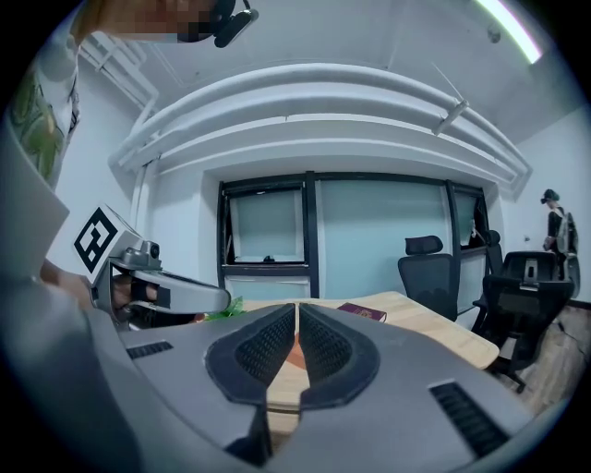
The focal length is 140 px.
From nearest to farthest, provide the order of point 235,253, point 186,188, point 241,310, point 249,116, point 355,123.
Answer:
point 241,310 → point 249,116 → point 355,123 → point 186,188 → point 235,253

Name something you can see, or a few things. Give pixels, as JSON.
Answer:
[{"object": "standing person", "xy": [557, 225]}]

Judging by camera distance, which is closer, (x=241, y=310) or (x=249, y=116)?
(x=241, y=310)

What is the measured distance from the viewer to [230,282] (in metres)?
1.316

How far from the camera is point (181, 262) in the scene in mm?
1007

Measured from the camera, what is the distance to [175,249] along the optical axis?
1.023 meters

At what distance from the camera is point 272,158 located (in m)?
1.014

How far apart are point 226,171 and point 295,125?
716 mm

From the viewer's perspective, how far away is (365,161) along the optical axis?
1.042 metres

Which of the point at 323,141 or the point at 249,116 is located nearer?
the point at 249,116

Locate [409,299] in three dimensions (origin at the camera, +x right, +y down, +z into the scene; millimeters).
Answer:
(703, 408, 694)

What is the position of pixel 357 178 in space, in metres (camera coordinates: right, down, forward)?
(0.600, -0.560, 1.278)

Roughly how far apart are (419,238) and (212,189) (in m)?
1.943

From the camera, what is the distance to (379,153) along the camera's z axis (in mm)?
954

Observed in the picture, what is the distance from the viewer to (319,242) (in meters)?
1.267

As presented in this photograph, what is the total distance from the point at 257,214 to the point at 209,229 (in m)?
0.499

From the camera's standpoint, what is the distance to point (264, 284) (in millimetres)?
1294

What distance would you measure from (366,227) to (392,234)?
30.1cm
